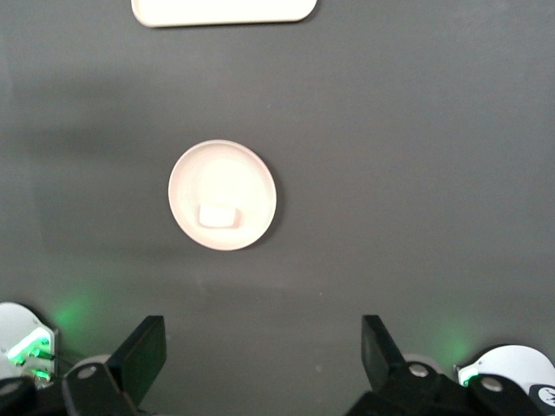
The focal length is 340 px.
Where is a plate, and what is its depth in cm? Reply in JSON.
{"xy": [222, 186], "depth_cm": 60.5}
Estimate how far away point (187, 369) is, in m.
0.720
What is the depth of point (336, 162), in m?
0.575
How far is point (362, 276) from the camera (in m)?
0.617
